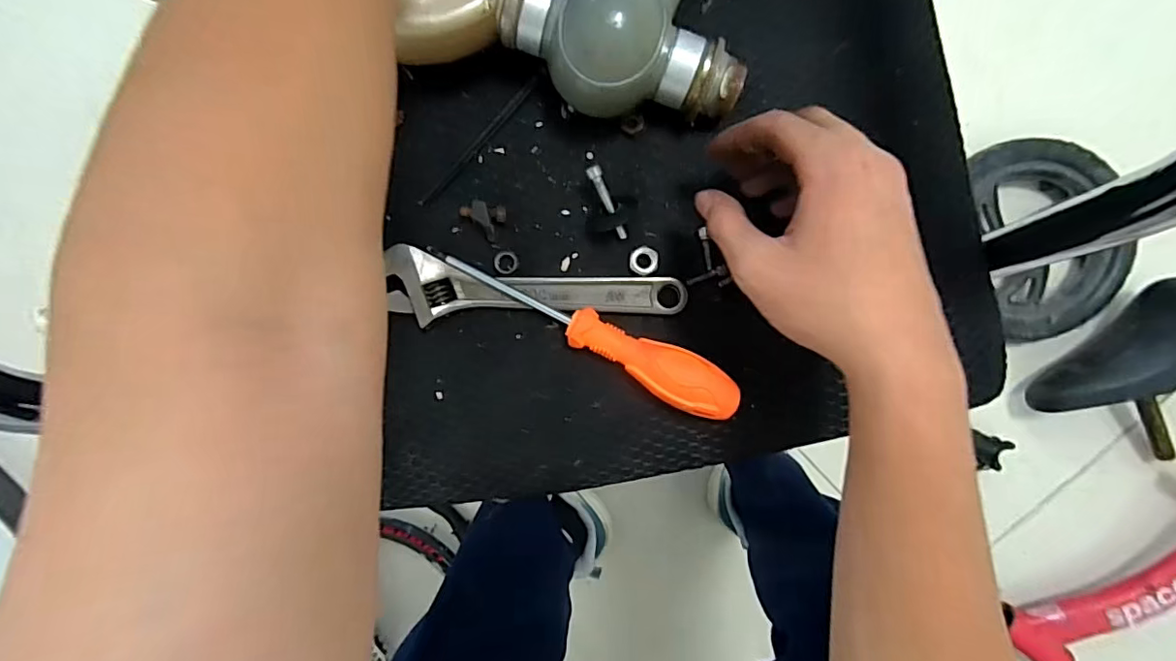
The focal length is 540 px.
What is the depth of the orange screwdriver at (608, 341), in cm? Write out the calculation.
Edges: (435, 254), (737, 408)
Physical span across the line of sight ≈ 20.1 cm
Apparent span = √((737 - 435)² + (408 - 254)²) = 339 px
Distance from the camera = focal length × physical span / apparent span = 540 × 20.1 / 339 = 32.0 cm
